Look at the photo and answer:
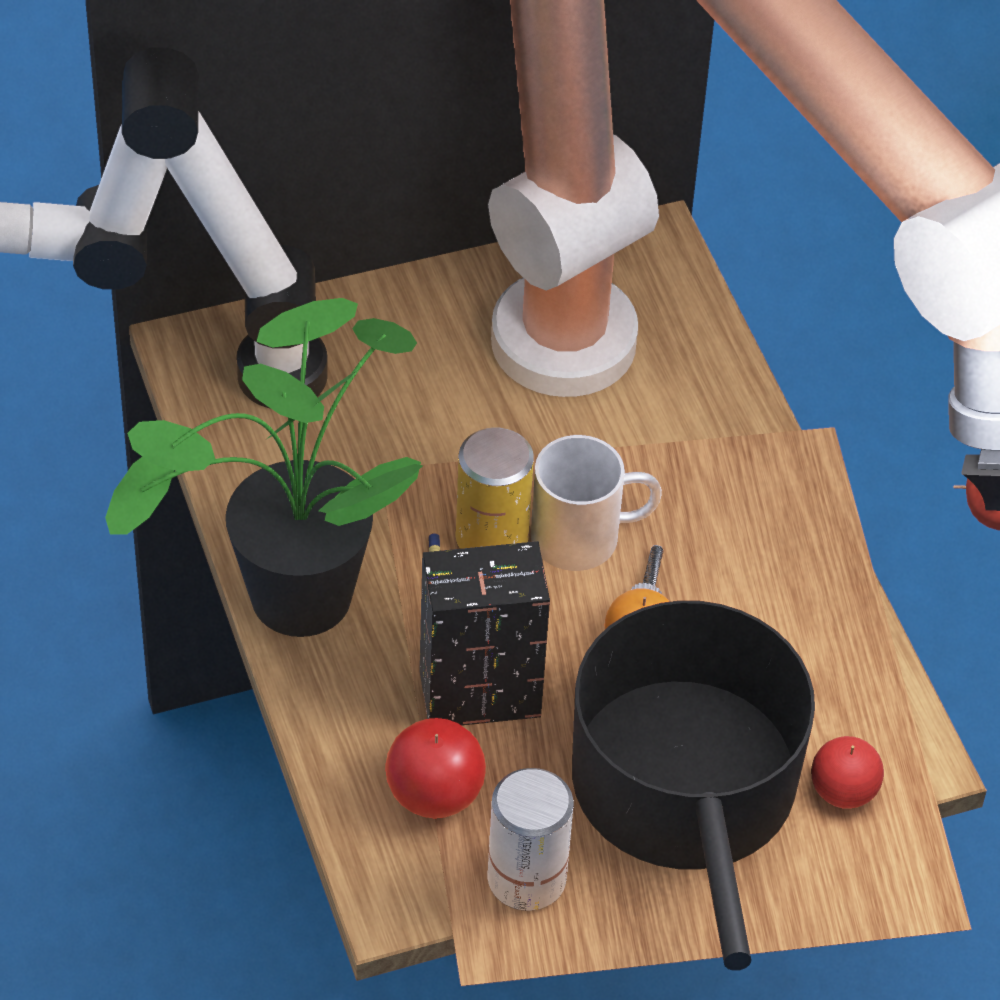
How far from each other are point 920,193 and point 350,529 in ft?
1.998

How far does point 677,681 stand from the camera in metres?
2.815

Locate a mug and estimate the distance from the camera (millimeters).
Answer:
(582, 501), 2935 millimeters

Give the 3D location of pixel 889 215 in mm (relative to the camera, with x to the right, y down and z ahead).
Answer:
(494, -361, 4077)

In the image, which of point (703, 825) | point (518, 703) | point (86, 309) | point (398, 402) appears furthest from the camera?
point (86, 309)

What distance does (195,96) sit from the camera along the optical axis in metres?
2.729

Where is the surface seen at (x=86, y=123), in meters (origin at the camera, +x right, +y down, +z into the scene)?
(-0.532, -0.484, 4.131)

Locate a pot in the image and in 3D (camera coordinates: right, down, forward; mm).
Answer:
(692, 736), at (167, 205, 2780)

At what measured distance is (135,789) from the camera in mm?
3498

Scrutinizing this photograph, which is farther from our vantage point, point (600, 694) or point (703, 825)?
point (600, 694)

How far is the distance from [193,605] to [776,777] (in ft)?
3.223

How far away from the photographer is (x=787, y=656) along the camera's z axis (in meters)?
2.715

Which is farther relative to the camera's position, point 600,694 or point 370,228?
point 370,228

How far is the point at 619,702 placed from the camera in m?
2.800

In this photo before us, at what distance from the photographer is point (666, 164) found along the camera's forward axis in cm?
313.8

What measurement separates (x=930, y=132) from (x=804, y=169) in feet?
5.491

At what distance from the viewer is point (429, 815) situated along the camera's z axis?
8.833ft

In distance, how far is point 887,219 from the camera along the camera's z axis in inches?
160.32

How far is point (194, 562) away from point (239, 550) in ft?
2.074
